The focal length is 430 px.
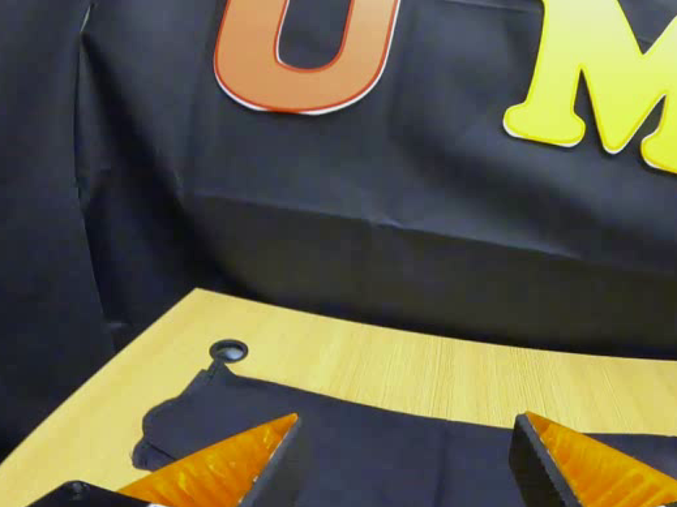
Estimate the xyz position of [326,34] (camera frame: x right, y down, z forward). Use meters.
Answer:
(-0.032, -0.355, 0.528)

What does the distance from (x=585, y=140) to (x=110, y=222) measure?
821mm

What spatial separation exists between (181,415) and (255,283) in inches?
12.48

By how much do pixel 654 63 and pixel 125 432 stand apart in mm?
831

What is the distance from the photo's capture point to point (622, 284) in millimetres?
511

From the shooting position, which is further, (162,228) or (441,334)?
(162,228)

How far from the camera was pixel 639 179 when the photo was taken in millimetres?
448

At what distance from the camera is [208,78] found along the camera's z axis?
0.60 meters

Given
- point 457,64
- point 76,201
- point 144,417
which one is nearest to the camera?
point 144,417

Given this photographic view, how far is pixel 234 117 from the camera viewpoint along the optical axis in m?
0.61

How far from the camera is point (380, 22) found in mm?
498

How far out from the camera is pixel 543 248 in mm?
518

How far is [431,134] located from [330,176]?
15.6cm

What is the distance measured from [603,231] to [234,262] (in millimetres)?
576

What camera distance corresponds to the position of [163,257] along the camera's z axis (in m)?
0.76

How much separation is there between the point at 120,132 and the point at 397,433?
70.2cm

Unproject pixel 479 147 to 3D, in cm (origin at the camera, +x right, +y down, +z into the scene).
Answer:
(17.8, -15.8, 50.4)

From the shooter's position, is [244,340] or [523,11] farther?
[244,340]

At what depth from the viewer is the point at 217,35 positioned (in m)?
0.58

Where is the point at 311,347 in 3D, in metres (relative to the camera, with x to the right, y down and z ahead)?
(-0.042, 0.150, 0.581)

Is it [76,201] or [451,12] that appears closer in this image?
[451,12]

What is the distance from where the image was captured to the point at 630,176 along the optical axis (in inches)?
17.72

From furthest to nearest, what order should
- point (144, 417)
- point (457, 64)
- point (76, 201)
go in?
point (76, 201)
point (457, 64)
point (144, 417)
